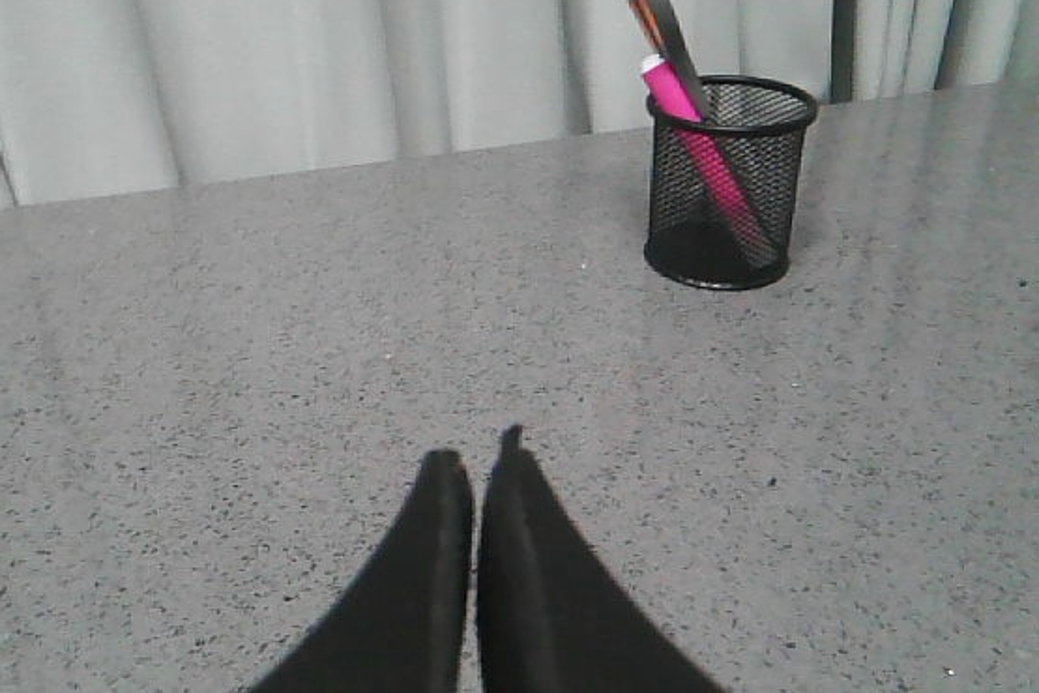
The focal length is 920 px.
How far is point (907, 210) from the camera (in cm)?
58.8
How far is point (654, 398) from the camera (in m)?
0.425
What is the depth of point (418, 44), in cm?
67.2
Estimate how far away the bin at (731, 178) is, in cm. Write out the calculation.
Actual span: about 12.2 cm
Edge pixels: (730, 289), (733, 76)
Span in the image = sqrt((733 - 730)^2 + (289 - 76)^2) = 213 px
Distance from the camera = focal length * actual span / span in the image = 920 * 12.2 / 213 = 52.7 cm
